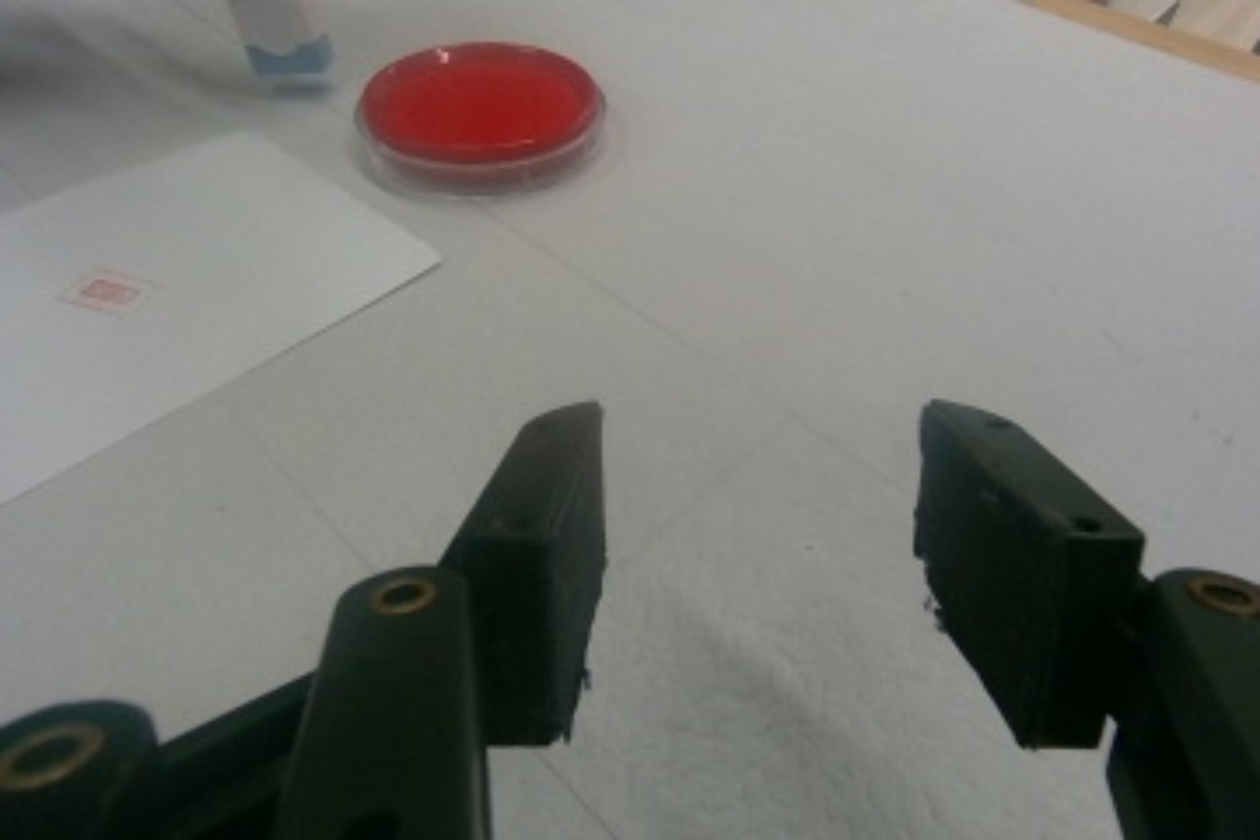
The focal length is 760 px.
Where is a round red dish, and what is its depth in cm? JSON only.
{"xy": [477, 113], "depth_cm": 24.2}
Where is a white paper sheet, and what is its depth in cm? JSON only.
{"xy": [138, 288], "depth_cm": 19.9}
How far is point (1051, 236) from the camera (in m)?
0.238
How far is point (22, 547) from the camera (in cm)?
14.8
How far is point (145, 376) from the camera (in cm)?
17.9
